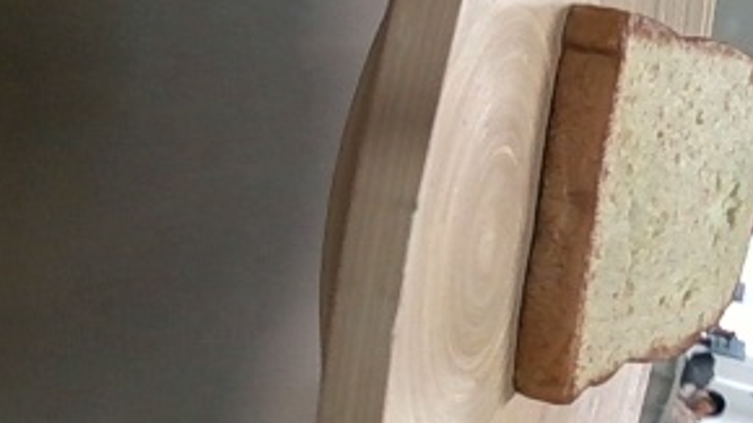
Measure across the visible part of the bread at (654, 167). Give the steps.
Physical span ≈ 8.5 cm
Edges: (623, 367), (676, 32)
Span in the image = √((676 - 623)² + (367 - 32)²) = 339 px
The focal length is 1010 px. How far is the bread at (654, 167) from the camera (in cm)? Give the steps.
Depth = focal length × physical span / span in the image = 1010 × 8.5 / 339 = 25.3 cm
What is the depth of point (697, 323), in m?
0.307
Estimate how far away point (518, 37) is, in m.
0.196
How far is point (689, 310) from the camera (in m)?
0.299
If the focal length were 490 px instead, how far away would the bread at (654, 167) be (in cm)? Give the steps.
Depth = focal length × physical span / span in the image = 490 × 8.5 / 339 = 12.3 cm
